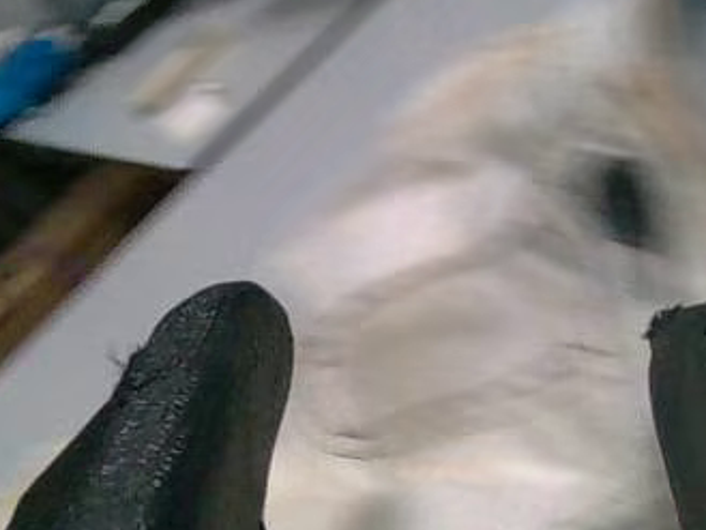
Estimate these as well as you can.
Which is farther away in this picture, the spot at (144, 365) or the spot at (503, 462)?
spot at (503, 462)
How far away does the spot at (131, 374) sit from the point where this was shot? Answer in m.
0.078
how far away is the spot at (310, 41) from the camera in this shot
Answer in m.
0.761
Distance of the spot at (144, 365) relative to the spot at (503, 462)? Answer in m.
0.161
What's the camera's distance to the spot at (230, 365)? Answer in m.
0.079
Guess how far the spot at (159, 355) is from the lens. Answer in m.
0.080
